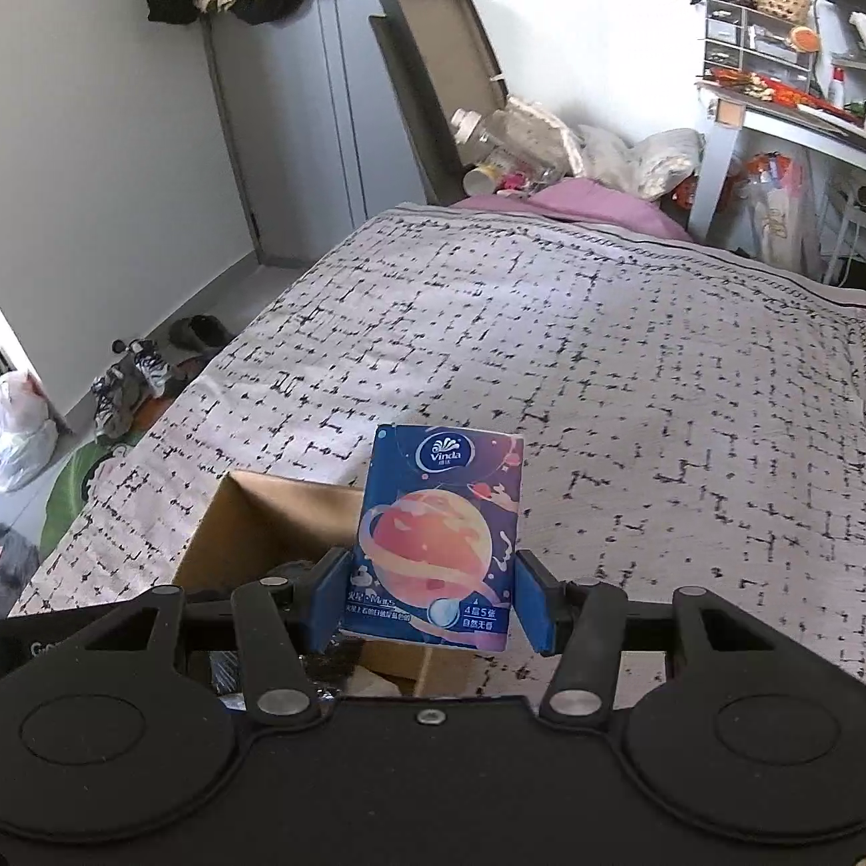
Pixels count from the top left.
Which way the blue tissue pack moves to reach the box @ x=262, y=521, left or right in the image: left.
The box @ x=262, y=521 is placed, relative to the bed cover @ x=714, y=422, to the left in this shot.
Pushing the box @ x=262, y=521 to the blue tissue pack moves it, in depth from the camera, closer
